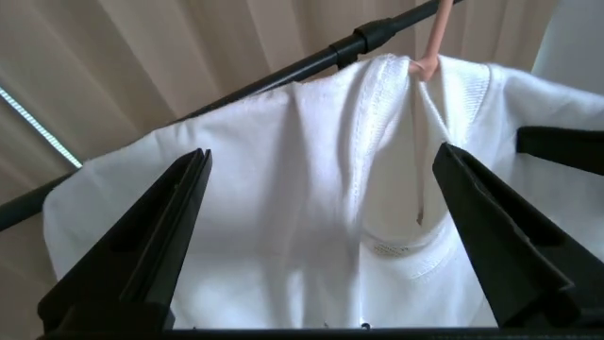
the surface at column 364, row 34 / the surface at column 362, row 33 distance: 0.3 cm
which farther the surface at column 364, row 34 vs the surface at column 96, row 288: the surface at column 364, row 34
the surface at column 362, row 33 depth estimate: 36.5 cm
